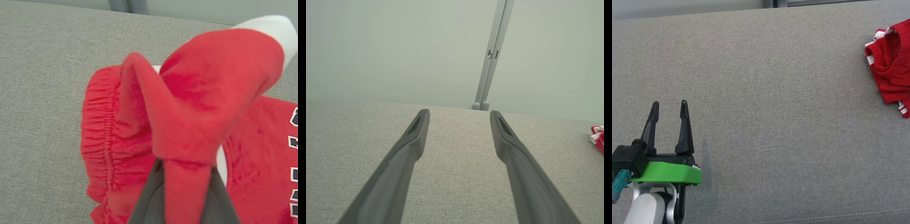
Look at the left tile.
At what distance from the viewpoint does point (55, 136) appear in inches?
9.77

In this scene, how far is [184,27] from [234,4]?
37.7 cm

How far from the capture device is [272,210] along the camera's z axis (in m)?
0.183

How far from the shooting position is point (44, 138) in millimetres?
248

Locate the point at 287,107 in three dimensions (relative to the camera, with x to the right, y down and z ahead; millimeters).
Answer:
(144, -5, 222)

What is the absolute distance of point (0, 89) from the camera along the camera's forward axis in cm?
27.9

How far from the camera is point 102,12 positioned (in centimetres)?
33.9

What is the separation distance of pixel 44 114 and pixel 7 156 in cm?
5.5

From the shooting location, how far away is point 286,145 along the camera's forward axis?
202mm

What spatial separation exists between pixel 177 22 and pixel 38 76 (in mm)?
194

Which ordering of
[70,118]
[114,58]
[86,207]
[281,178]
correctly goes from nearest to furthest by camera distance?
[281,178] < [86,207] < [70,118] < [114,58]

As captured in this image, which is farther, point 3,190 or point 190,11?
point 190,11

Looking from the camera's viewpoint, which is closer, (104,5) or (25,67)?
(25,67)

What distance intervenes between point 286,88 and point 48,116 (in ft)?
0.916

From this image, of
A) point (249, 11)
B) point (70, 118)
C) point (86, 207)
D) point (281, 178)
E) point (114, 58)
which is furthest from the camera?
point (249, 11)

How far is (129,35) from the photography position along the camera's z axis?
310 millimetres

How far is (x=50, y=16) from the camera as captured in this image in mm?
339

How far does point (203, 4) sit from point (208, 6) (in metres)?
0.017

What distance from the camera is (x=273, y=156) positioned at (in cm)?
19.6

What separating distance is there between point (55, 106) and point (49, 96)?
1.6 centimetres

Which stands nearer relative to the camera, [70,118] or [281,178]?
[281,178]

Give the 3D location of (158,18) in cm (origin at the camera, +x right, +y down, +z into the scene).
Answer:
(1.4, -13.3, 32.8)
